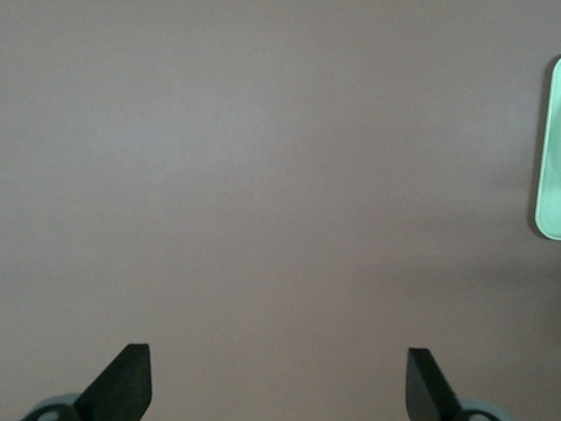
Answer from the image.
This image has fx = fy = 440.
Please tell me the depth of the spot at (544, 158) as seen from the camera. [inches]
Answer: It's 23.5 in away.
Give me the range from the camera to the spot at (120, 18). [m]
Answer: About 0.643 m.
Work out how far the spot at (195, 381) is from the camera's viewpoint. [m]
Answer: Approximately 0.679 m.
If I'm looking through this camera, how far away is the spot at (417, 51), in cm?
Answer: Roughly 60.5 cm.
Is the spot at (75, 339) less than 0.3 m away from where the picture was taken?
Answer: No
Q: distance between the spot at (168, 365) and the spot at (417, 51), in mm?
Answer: About 598 mm, straight-line.
